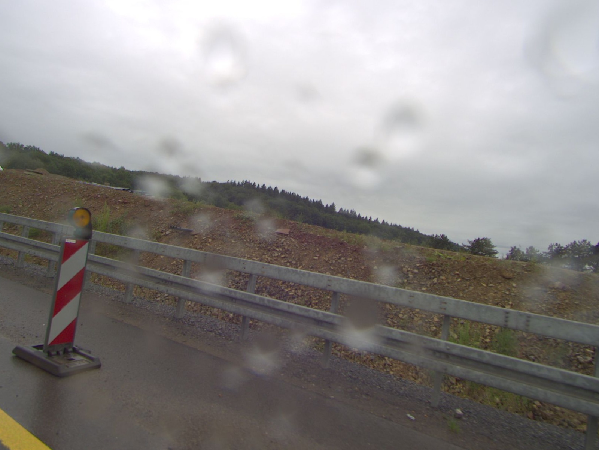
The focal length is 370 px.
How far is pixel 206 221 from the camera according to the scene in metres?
15.8

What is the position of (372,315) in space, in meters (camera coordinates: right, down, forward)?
(1.95, 2.33, 9.88)

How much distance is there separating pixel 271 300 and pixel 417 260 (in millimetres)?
4672

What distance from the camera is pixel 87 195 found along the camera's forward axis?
836 inches

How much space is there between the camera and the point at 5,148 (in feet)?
40.9

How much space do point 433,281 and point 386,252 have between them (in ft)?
6.53

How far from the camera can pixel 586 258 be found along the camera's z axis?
7755 centimetres

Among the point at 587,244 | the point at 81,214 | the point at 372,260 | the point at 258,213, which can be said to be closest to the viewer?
the point at 372,260

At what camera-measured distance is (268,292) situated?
36.4ft

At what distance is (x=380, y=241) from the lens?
44.4 feet

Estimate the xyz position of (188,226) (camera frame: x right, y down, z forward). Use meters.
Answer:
(-4.74, 0.06, 15.67)

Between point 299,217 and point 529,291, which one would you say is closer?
point 529,291

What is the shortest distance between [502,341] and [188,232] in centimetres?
1155

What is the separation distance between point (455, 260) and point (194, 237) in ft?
31.4

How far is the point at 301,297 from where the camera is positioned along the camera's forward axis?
10.9m

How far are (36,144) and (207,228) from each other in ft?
38.7

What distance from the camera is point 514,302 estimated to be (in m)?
9.38

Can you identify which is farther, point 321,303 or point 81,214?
point 81,214

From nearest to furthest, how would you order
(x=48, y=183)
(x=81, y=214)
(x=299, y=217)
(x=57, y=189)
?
1. (x=299, y=217)
2. (x=81, y=214)
3. (x=57, y=189)
4. (x=48, y=183)

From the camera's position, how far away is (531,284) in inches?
386

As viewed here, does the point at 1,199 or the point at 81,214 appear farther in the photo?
the point at 1,199

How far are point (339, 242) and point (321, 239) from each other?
0.73 m

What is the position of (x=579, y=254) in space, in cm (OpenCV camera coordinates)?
(5996, 603, 8138)
